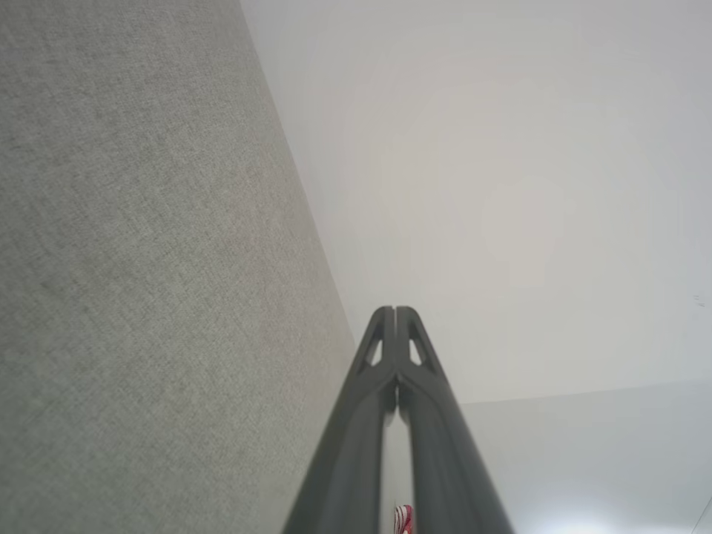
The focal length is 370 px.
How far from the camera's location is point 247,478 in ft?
0.702

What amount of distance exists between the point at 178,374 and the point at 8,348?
68 millimetres

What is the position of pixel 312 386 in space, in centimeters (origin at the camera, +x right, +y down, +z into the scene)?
(-3.4, 9.4, 29.5)

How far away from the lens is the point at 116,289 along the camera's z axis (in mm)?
159

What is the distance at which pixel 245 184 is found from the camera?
25.2cm

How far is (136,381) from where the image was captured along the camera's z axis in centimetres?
16.2

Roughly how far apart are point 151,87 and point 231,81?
0.083m

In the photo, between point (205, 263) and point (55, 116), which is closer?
point (55, 116)

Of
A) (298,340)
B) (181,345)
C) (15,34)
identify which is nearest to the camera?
(15,34)

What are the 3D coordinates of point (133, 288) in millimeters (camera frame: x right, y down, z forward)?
(-95, 9, 166)

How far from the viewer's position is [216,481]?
0.194m

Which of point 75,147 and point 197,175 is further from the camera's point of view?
point 197,175

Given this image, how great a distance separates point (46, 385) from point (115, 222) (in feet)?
0.215

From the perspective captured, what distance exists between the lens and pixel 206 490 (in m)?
0.187

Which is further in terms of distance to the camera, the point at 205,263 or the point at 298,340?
the point at 298,340

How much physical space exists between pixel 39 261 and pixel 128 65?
0.337 feet

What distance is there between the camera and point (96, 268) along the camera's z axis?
0.500ft

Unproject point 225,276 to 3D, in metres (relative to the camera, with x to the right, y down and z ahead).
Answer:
(-0.075, 0.005, 0.219)

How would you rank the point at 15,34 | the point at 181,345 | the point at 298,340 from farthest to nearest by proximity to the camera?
the point at 298,340 → the point at 181,345 → the point at 15,34

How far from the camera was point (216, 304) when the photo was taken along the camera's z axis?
209 mm

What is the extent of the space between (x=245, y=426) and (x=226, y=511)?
4.1cm

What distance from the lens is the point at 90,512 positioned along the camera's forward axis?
140mm

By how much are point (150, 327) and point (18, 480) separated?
0.066 metres
